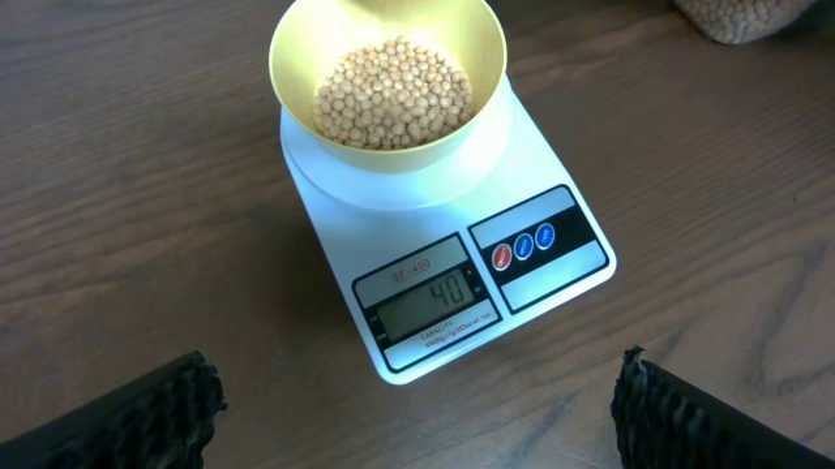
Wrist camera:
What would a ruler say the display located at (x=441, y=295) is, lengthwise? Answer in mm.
52
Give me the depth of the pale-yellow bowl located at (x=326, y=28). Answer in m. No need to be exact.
0.24
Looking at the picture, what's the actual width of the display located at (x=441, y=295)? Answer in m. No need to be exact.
0.02
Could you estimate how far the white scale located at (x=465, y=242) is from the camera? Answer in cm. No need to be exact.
24
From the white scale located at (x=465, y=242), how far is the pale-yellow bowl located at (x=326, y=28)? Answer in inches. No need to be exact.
6
